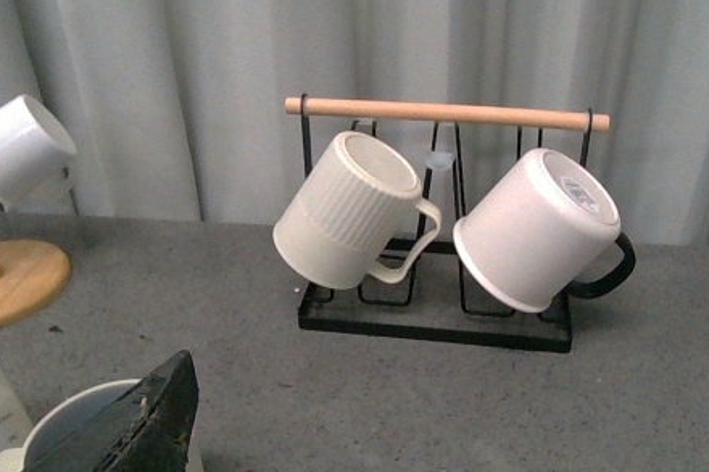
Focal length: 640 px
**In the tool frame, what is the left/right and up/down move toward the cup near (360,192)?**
Left by 3.4 cm, down by 13.5 cm

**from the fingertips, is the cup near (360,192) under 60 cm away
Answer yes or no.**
Yes

